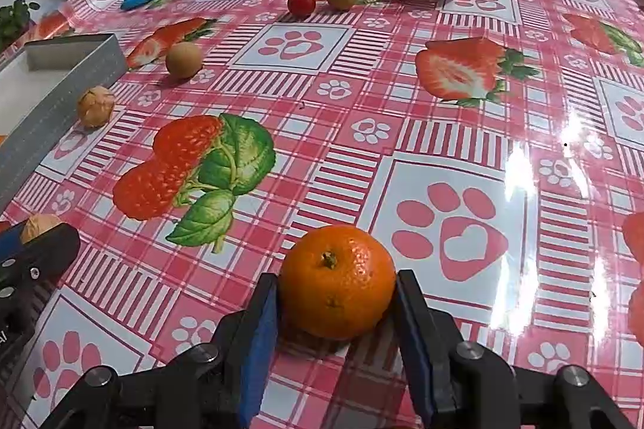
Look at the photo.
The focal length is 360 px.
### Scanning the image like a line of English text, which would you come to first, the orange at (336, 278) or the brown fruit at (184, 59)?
the brown fruit

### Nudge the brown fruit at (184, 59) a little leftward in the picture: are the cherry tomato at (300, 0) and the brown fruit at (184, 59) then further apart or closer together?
further apart

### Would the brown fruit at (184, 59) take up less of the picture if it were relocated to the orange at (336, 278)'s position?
no

